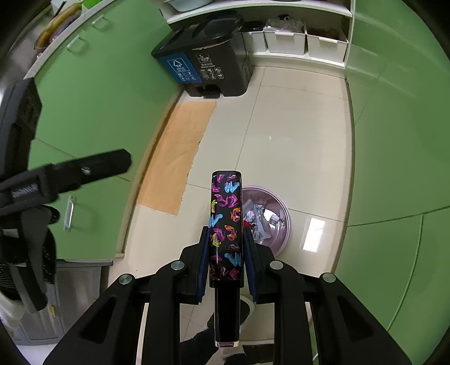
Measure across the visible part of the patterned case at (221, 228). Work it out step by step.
Physical size ≈ 2.1 cm
Opposite edges: (210, 229), (242, 228)
Size in pixels = √((242 - 210)² + (229 - 228)²) = 32 px
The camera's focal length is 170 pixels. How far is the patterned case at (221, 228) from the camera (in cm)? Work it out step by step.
Distance = focal length · physical size / size in pixels = 170 · 2.1 / 32 = 11.2 cm
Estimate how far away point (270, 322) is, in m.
0.499
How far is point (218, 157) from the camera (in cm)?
72.5
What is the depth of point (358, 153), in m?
0.469
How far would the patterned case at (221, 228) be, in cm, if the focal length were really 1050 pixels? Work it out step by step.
Distance = focal length · physical size / size in pixels = 1050 · 2.1 / 32 = 68.9 cm
